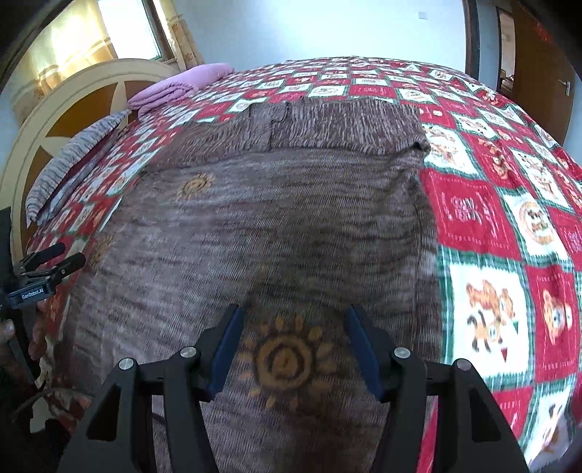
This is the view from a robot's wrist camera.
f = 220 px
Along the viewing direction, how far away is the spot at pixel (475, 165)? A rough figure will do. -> The distance from the camera to the spot at pixel (475, 165) is 18 cm.
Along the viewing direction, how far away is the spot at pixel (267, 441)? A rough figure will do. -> The distance from the camera to the spot at pixel (267, 441) is 9 cm.
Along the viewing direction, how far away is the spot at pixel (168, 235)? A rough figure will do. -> The distance from the camera to the spot at pixel (168, 235) is 20 cm.
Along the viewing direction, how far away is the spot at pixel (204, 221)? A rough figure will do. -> The distance from the camera to the spot at pixel (204, 221) is 20 cm.
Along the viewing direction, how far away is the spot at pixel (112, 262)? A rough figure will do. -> The distance from the camera to the spot at pixel (112, 262) is 20 cm.
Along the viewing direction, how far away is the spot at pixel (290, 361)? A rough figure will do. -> The distance from the camera to the spot at pixel (290, 361) is 11 cm.
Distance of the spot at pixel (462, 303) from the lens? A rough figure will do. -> The spot at pixel (462, 303) sits 11 cm from the camera.
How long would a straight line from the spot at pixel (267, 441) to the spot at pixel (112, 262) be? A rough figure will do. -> The real-world distance between the spot at pixel (267, 441) and the spot at pixel (112, 262) is approximately 24 cm.
